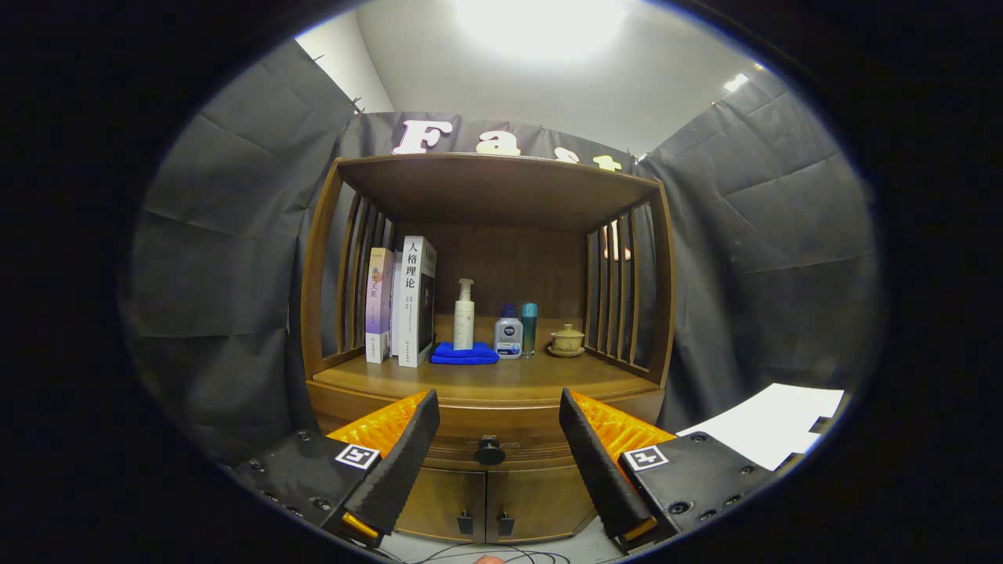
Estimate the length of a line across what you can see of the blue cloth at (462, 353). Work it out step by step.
True span ~ 12.3 cm
Edges: (432, 354), (495, 352)
Span in pixels = sqrt((495 - 432)**2 + (354 - 352)**2) = 63 px
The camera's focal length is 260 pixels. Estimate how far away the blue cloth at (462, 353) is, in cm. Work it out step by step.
Depth = focal length * true span / span in pixels = 260 * 12.3 / 63 = 50.8 cm
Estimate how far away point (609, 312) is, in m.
0.53
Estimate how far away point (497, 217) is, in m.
0.59
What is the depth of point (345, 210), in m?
0.74
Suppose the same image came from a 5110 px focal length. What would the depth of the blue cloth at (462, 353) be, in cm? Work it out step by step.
Depth = focal length * true span / span in pixels = 5110 * 12.3 / 63 = 997.7 cm
